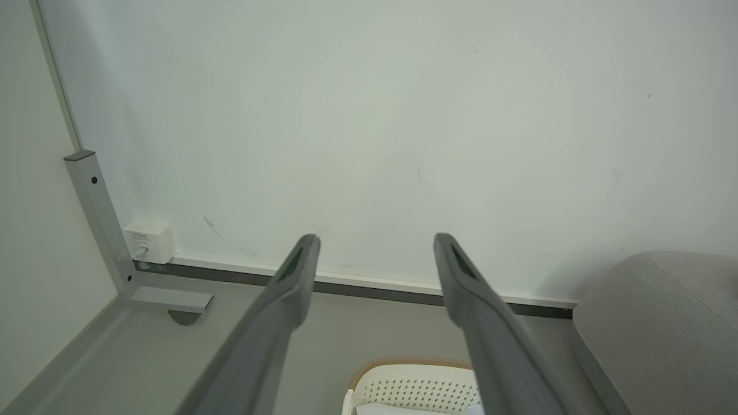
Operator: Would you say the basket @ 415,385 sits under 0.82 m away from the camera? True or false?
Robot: true
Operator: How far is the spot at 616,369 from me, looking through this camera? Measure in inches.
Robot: roughly 20.5 in
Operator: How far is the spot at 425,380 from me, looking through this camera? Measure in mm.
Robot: roughly 489 mm
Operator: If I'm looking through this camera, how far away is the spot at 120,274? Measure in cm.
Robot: roughly 55.2 cm
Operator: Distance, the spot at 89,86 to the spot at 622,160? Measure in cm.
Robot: roughly 109.4 cm
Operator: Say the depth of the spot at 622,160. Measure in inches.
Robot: roughly 22.6 in
